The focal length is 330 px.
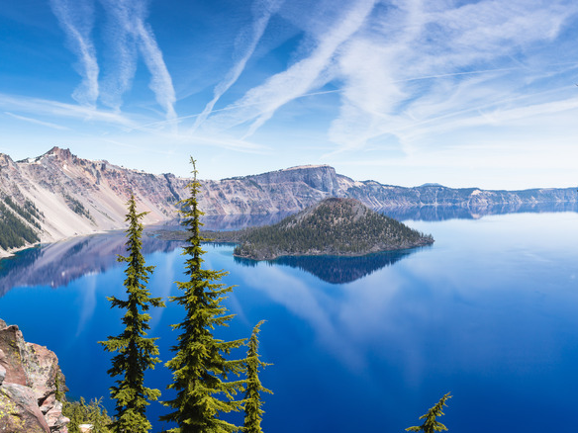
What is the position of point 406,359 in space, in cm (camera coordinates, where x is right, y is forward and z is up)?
(2751, 8074, -3392)

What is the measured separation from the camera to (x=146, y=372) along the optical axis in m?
70.6

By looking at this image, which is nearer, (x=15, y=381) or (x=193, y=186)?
(x=193, y=186)

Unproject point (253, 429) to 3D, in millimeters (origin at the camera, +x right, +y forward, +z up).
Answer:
(-2438, 22166, -14299)

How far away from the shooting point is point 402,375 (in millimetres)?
73709

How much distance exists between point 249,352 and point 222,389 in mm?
4428

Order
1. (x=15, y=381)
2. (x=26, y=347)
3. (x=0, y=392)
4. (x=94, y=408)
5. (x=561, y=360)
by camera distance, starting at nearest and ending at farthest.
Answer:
(x=0, y=392) → (x=15, y=381) → (x=26, y=347) → (x=94, y=408) → (x=561, y=360)

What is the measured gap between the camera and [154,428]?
52829 mm

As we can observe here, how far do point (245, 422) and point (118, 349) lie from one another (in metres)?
9.85

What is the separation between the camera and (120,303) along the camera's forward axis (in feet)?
70.0

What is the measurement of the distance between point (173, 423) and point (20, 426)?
46851 millimetres

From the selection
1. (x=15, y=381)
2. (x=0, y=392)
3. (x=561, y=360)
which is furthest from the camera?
(x=561, y=360)

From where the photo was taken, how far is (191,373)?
1634 centimetres

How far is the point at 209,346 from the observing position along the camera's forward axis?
16622 mm

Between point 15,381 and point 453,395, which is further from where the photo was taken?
point 453,395

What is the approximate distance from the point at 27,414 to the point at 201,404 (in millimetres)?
8488

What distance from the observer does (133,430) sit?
20.6 meters

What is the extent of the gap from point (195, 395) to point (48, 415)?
14.4 metres

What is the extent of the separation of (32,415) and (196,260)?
1114cm

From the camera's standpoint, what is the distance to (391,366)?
255 ft

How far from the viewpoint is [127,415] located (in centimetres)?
2090

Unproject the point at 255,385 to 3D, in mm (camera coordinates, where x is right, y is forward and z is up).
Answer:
(-2261, 21752, -11095)

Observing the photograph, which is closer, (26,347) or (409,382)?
(26,347)
